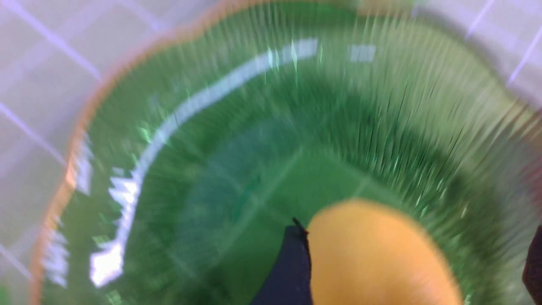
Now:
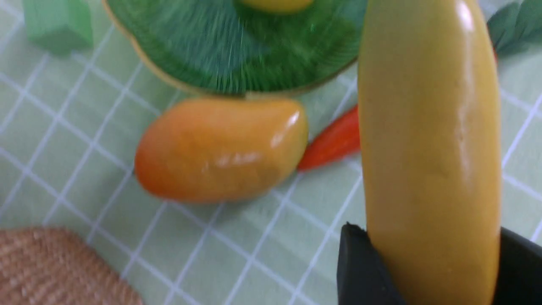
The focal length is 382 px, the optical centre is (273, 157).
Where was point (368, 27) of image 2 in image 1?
moved
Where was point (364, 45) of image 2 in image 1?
moved
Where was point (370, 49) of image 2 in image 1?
moved
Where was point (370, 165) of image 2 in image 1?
moved
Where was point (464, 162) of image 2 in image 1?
moved
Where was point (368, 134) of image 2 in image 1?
moved
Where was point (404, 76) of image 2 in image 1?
moved
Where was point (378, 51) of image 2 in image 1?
moved
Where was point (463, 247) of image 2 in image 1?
moved
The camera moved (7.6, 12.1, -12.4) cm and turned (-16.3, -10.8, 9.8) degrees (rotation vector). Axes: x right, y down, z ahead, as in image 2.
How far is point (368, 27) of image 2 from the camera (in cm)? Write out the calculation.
In image 1: it moved, so can't triangulate
Estimated depth ≈ 8.8 cm
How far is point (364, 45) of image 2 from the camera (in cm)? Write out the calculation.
In image 1: it moved, so can't triangulate
Estimated depth ≈ 8.9 cm
